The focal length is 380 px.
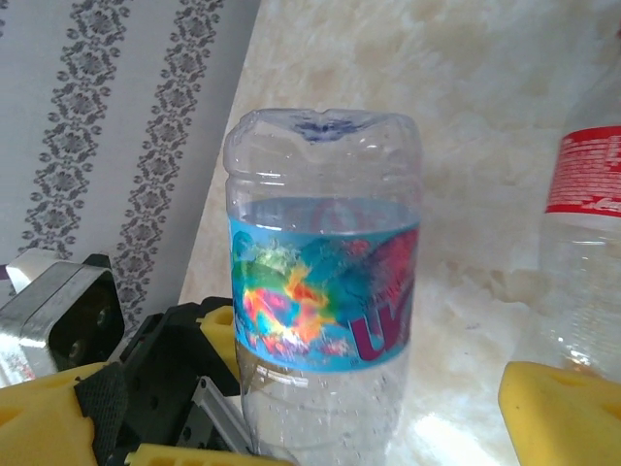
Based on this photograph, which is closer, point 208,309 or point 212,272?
point 208,309

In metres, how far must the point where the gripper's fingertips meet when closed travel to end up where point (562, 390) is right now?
0.053

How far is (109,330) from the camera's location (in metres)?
0.171

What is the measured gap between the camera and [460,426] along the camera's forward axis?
28.3cm

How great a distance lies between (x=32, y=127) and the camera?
53.3 centimetres

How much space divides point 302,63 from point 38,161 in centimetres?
40.5

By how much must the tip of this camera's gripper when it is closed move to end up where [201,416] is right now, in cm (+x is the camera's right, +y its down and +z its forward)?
(-6.2, 6.5, 11.8)

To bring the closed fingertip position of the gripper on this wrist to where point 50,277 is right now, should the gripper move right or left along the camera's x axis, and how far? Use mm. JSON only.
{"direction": "left", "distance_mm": 105}

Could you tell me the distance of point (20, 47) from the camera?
1.652 feet

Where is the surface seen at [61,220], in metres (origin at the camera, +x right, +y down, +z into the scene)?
(-0.386, -0.025, 0.586)

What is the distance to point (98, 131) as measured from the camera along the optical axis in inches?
22.97

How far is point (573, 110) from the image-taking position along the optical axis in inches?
10.14

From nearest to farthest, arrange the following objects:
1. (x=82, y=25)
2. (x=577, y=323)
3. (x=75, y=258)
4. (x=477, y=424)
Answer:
(x=577, y=323), (x=477, y=424), (x=82, y=25), (x=75, y=258)

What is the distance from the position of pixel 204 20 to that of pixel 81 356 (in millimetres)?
637

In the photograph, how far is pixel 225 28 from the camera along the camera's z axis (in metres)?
0.657

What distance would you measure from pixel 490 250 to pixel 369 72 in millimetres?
235

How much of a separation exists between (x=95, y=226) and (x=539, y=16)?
63.7 cm

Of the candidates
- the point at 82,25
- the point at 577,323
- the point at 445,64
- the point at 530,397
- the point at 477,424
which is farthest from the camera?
the point at 82,25

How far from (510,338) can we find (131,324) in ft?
2.111

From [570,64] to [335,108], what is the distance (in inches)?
9.29

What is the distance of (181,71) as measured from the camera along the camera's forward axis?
63.4cm

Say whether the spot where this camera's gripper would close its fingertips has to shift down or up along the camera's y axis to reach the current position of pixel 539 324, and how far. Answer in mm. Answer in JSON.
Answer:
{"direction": "down", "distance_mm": 24}

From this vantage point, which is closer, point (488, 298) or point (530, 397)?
point (530, 397)

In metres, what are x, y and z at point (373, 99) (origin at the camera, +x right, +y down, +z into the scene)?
(0.065, -0.144, 0.399)

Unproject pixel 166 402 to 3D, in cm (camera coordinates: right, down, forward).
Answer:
(-7.4, 8.5, 19.4)

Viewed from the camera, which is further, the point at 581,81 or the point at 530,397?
the point at 581,81

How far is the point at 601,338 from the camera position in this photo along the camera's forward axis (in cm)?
22.9
